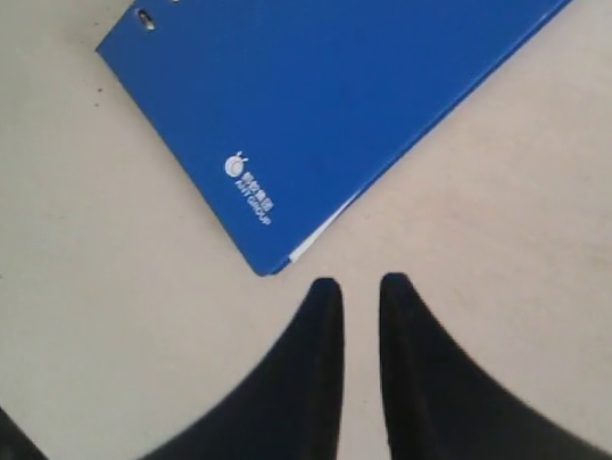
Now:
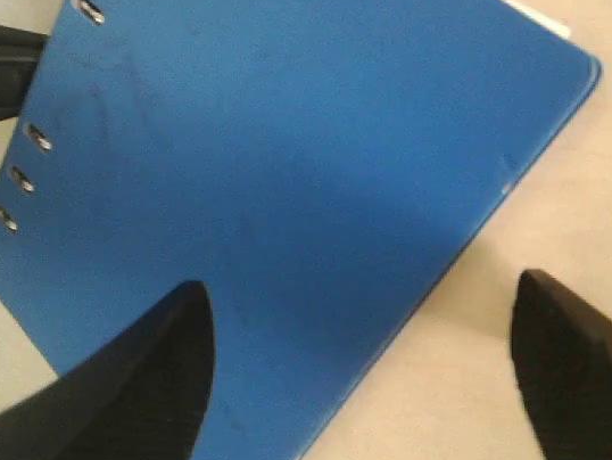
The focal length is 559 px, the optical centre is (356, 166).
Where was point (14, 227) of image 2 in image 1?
[152, 27]
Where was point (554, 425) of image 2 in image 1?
on the gripper
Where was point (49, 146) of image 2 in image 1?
out of view
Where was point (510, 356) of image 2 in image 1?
on the gripper
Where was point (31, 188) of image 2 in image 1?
out of view
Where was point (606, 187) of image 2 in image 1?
[584, 17]
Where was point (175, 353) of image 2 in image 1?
on the gripper
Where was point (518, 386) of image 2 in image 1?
on the gripper
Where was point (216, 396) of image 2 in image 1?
on the gripper
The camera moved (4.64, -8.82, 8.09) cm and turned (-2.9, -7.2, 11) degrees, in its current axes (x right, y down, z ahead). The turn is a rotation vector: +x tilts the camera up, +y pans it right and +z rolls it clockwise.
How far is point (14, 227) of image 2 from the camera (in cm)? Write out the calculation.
Match in image 1: (152, 27)
Lens distortion: small
With the camera's turn undone = (152, 27) rotated by (2.9, 7.2, -11) degrees = (202, 37)
Shift in y = 37 - 227 = -190 px
Pixels from centre = 37 - 166 = -129 px
Depth = (focal length · move down - pixels from centre · move ahead) / shift = (559 · (-8.82) - (-129) · 8.09) / (-190) = (-4930.38 - (-1043.61)) / (-190) = -3886.77 / (-190) = 20.5 cm
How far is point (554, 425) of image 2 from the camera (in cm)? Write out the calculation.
Match in image 1: it moves with the camera, so can't triangulate
Depth by eye ≈ 6.6 cm
